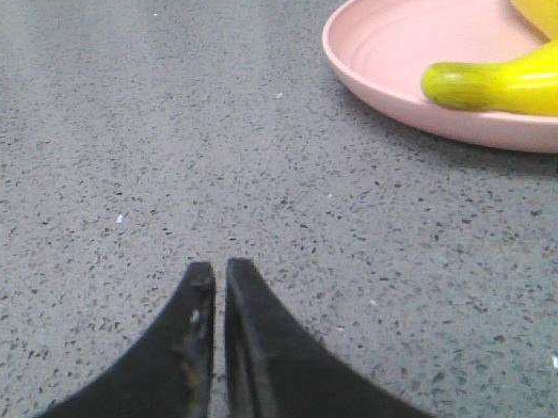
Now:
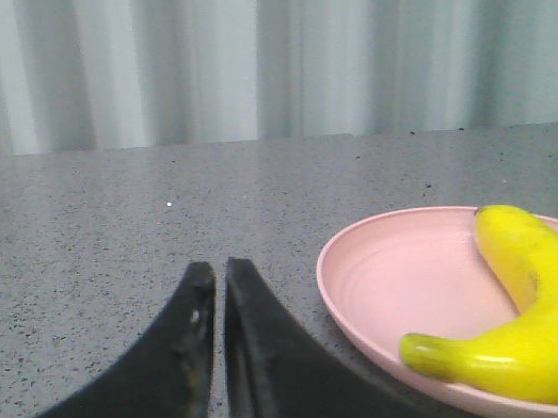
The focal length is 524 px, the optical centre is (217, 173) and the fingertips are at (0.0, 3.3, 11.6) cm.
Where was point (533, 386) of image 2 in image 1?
out of view
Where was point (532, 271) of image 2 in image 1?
out of view
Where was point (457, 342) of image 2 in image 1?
[490, 65]
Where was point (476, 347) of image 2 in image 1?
[513, 68]
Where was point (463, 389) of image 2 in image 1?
[498, 116]
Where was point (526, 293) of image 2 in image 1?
out of view
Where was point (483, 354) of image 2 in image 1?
[524, 74]
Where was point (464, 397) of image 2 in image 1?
[499, 126]
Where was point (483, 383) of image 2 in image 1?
[524, 104]
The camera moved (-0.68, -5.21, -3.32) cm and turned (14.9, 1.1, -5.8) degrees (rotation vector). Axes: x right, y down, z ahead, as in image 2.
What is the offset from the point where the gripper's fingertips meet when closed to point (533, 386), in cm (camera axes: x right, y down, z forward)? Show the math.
Same point in image 1: out of view, so can't triangulate
Depth: about 21.9 cm
Right of the camera = (x - centre x) * depth / focal length = (533 - 217) * 21.9 / 524 = 13.2 cm
Down from the camera = (y - centre y) * depth / focal length = (386 - 173) * 21.9 / 524 = 8.9 cm
From the fingertips = (right, down, depth) - fingertips = (13.2, 8.9, 21.9) - (0.0, 3.3, 11.6) = (13.2, 5.6, 10.3) cm
Is that point where the fingertips would close? no
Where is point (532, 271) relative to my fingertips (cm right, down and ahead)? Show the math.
Same point in image 1: out of view, so can't triangulate
Depth: about 29.2 cm
Right of the camera: about 17.3 cm
Down from the camera: about 5.4 cm
From the fingertips = (right, down, depth) - fingertips = (17.3, 5.4, 29.2) - (0.0, 3.3, 11.6) = (17.3, 2.1, 17.6) cm
Is that point where the fingertips would close? no
